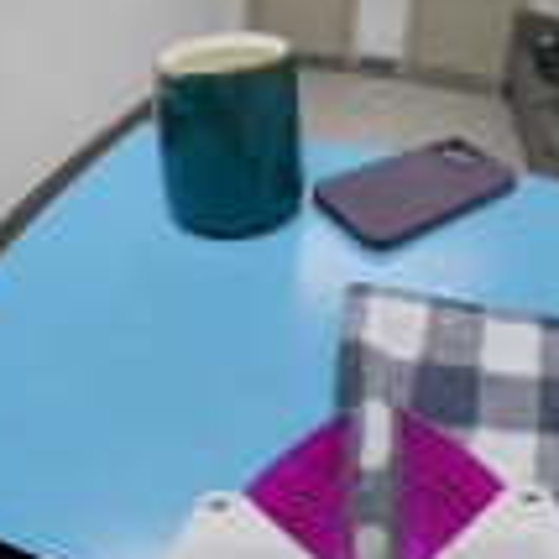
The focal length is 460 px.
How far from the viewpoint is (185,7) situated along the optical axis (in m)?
2.725

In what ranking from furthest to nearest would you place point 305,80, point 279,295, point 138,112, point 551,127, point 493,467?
point 305,80 → point 138,112 → point 551,127 → point 279,295 → point 493,467

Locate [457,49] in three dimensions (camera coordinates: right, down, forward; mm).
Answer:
(1340, -1799, 3055)

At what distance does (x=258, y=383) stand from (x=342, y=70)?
136.61 inches

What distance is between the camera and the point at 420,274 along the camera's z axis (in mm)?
278

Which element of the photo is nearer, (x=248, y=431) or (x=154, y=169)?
(x=248, y=431)

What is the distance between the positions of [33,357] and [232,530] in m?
0.199

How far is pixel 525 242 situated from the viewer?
0.295m

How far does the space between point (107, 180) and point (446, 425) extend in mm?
329

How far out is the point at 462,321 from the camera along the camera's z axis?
0.234 m

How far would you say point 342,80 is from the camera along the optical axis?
10.024 ft

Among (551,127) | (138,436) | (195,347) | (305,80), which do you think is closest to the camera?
(138,436)

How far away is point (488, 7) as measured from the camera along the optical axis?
2758 mm

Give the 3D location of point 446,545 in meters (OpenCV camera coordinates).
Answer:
(0.033, 0.059, 0.081)

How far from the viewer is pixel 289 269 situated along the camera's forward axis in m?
0.286

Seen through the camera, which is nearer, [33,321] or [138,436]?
[138,436]

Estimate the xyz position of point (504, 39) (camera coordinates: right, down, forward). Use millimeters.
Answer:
(1680, -1858, 2865)

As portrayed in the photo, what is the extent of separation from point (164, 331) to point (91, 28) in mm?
2331

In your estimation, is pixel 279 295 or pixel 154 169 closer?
pixel 279 295

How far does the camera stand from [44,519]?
16.8 cm

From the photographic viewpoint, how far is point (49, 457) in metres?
0.193

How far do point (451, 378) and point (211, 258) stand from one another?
166 mm

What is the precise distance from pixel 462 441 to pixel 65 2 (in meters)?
2.340
